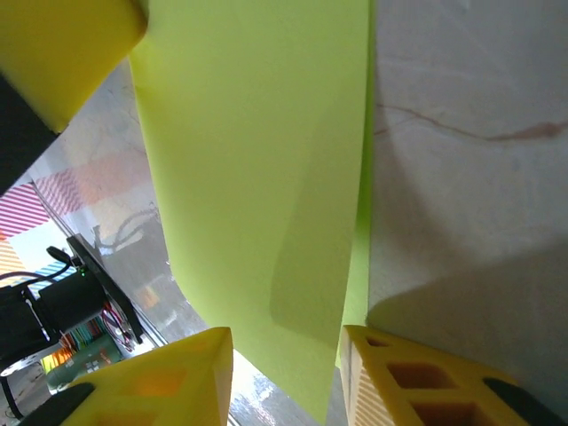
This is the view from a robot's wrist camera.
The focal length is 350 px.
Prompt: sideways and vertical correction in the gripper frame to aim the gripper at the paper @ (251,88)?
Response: Left: 0.008m, up: 0.063m.

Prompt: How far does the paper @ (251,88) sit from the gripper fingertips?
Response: 0.066m.

